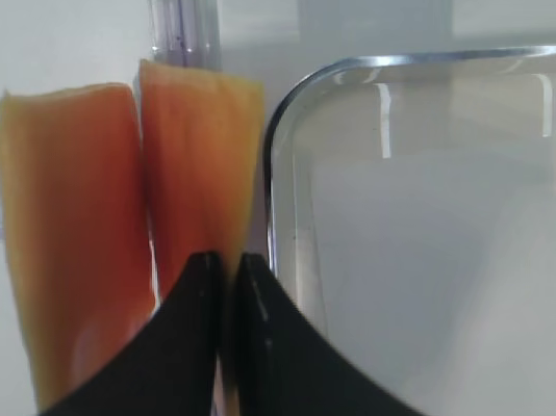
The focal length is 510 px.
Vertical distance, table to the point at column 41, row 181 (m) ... 0.088
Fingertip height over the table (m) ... 0.069
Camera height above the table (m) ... 0.178
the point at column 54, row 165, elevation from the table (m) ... 0.083
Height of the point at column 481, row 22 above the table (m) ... 0.000
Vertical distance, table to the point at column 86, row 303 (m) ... 0.081
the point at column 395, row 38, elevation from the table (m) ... 0.000
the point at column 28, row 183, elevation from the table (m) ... 0.091
